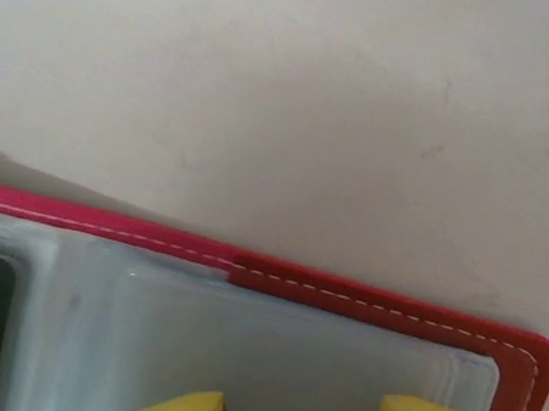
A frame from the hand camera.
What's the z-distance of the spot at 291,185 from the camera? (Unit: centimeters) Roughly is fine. 10 cm
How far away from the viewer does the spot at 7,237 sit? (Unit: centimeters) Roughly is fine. 10 cm
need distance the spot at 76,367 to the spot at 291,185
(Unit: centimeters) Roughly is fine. 5 cm
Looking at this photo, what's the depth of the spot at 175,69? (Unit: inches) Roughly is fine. 4 in
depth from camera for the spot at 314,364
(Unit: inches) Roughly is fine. 4 in
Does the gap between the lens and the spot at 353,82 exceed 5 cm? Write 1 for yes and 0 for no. 1
